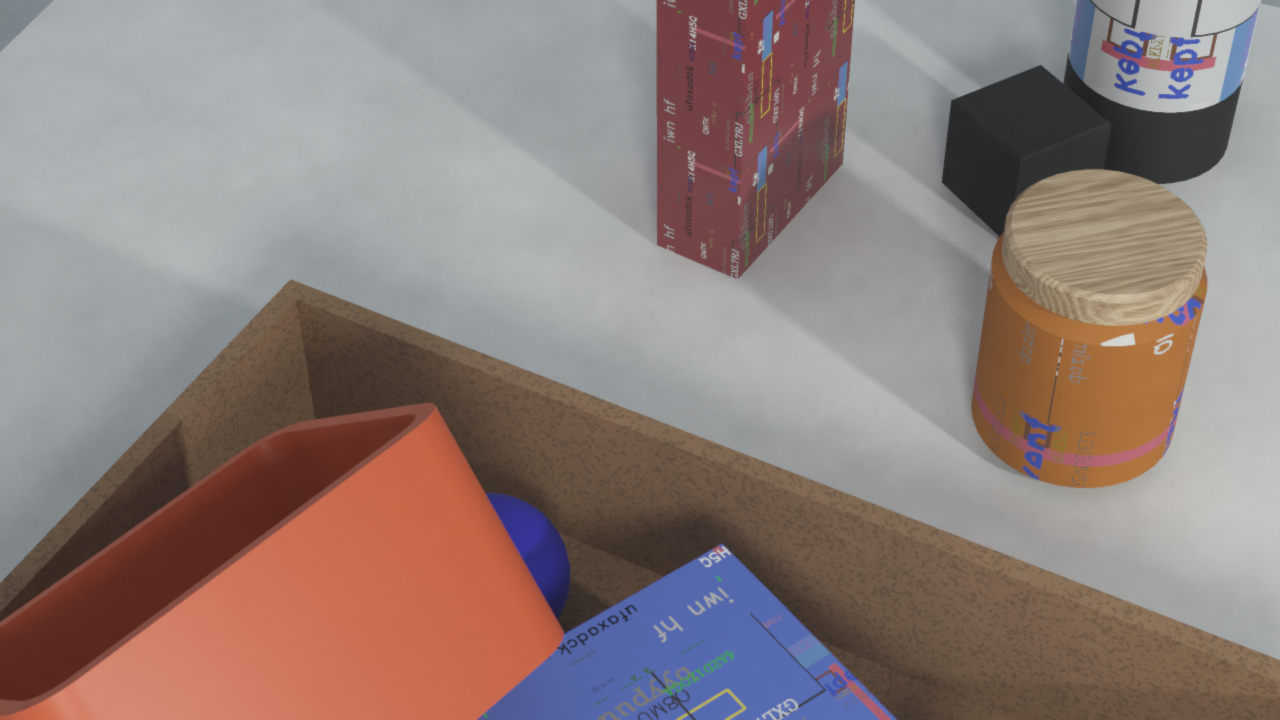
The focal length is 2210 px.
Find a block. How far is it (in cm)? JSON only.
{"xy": [1018, 141], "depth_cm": 91.5}
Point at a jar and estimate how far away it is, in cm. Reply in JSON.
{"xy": [1089, 328], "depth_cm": 78.3}
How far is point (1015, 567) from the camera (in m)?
0.718
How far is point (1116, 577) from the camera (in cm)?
81.2
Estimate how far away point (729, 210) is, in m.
0.903
